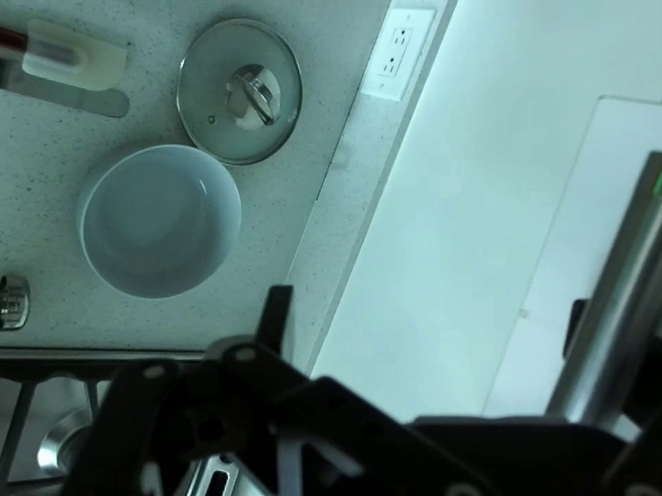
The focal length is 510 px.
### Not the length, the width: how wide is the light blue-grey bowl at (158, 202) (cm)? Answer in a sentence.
Side to side, the width of the light blue-grey bowl at (158, 202) is about 17.3 centimetres.

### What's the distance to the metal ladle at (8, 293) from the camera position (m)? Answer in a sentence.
The metal ladle at (8, 293) is at a depth of 0.493 metres.

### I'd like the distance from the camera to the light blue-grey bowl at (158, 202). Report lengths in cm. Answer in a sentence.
Measured from the camera, the light blue-grey bowl at (158, 202) is 58.6 centimetres away.

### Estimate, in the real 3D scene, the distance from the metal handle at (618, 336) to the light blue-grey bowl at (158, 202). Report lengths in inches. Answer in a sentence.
Measured in 3D, the distance from the metal handle at (618, 336) to the light blue-grey bowl at (158, 202) is 21.2 inches.

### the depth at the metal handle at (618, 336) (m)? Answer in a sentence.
Along the camera's viewing axis, the metal handle at (618, 336) is 0.128 metres out.

